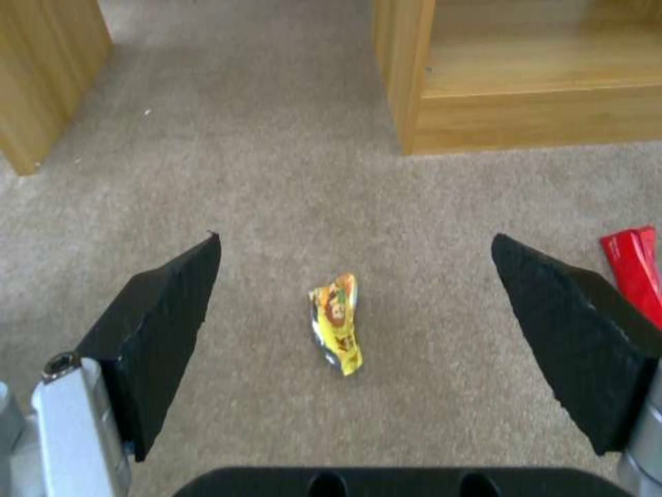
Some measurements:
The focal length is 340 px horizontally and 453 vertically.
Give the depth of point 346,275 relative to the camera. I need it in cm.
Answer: 42.4 centimetres or so.
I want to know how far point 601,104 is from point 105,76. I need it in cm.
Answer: The distance is about 99.5 centimetres.
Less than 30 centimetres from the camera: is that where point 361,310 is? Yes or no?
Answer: No
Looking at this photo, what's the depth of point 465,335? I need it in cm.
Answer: 42.0 centimetres from the camera.
